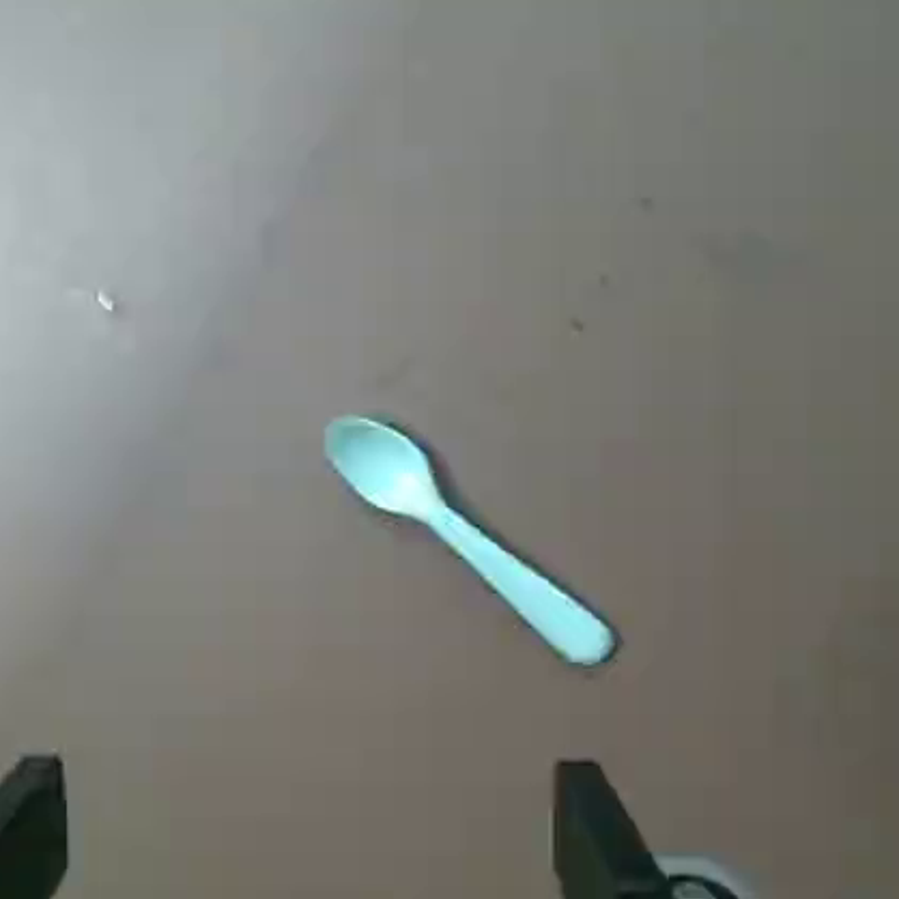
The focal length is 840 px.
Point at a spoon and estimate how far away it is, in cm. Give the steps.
Location: (375, 461)
Edges: (335, 419), (591, 664)
Size in pixels = √((591 - 335)² + (664 - 419)²) = 354 px
Actual size ≈ 16.4 cm
Depth = focal length · actual size / size in pixels = 840 · 16.4 / 354 = 38.9 cm
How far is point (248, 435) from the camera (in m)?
0.397
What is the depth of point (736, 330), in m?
0.348
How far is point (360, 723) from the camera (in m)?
0.414
